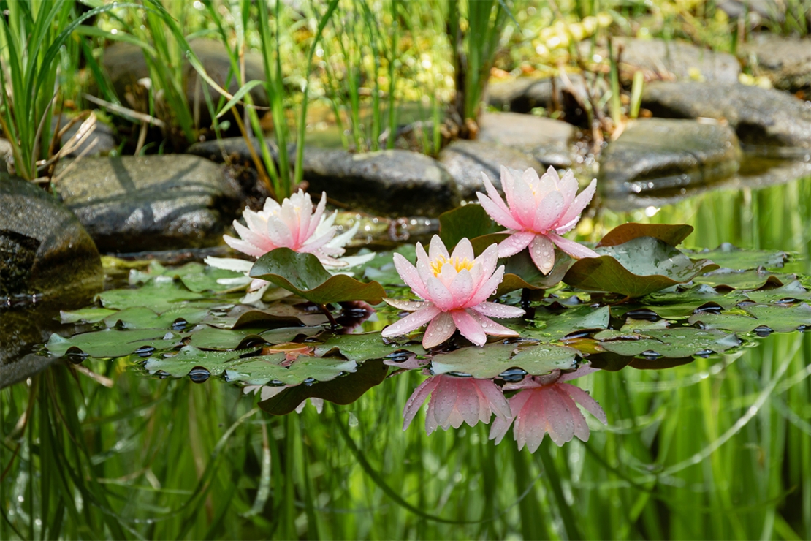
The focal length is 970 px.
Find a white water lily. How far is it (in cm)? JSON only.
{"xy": [288, 235], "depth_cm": 78.5}
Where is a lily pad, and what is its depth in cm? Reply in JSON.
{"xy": [251, 367], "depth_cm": 70.2}
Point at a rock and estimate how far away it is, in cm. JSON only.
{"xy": [148, 201], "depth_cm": 127.2}
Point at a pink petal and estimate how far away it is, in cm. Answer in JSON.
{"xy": [411, 321], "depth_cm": 70.4}
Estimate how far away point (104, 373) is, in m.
0.762
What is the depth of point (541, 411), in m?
0.638
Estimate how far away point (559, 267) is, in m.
0.753
